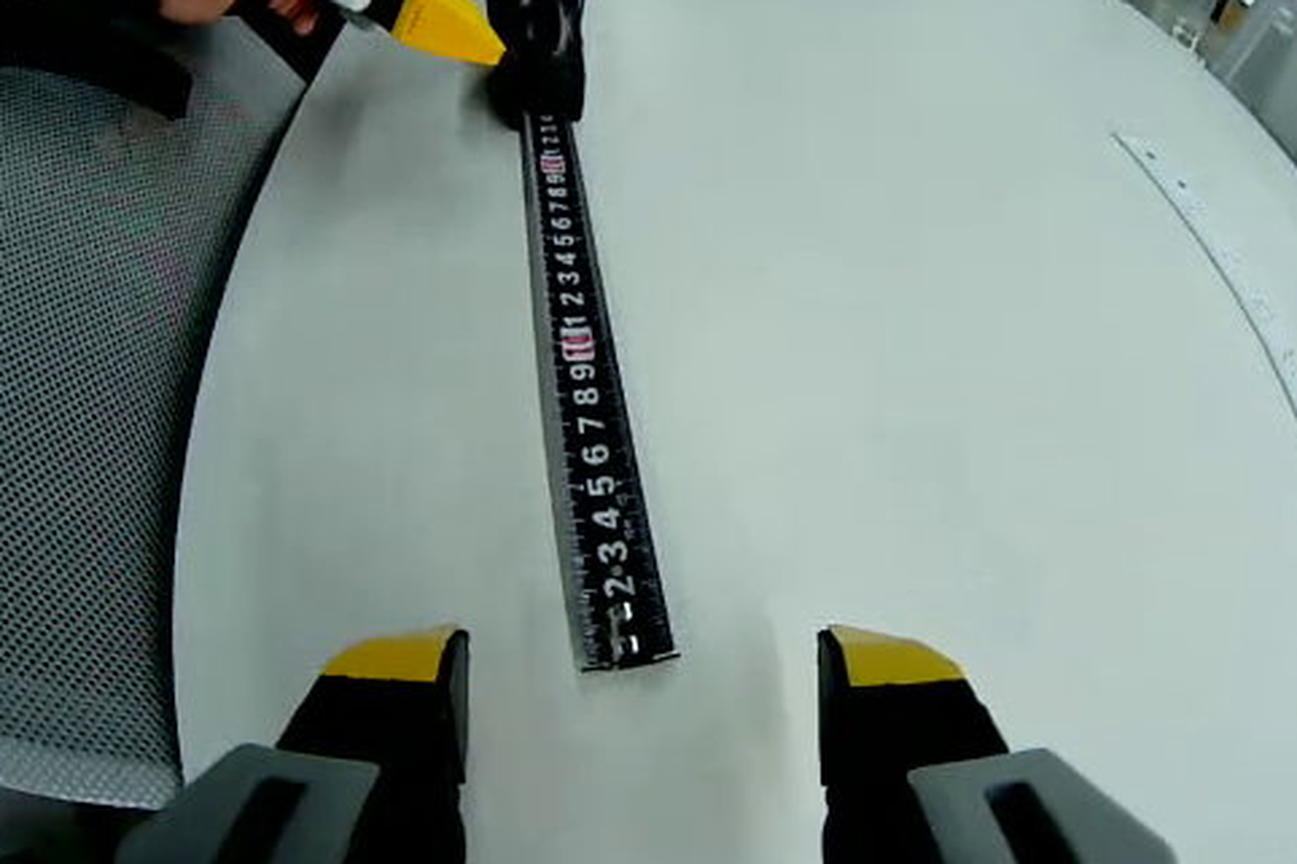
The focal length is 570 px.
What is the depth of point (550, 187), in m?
0.230
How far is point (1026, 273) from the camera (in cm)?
21.4
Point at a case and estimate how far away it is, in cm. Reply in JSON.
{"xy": [539, 28], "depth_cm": 23.0}
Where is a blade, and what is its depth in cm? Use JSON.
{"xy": [582, 380], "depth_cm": 17.8}
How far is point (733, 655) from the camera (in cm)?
14.5
